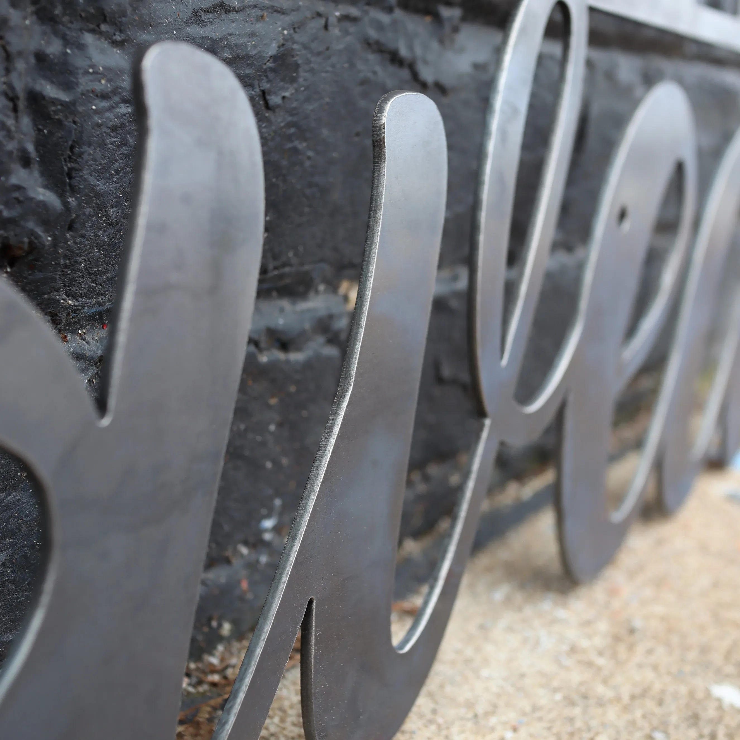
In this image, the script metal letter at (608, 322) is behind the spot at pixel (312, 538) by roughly 121 millimeters.
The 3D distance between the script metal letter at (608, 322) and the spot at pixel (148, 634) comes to 231 millimeters.
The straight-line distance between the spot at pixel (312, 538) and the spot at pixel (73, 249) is 110 millimeters.
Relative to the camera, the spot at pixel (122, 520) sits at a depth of 314 millimeters.
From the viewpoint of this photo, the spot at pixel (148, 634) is 322 millimeters away.
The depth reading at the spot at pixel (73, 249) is 352 millimeters.
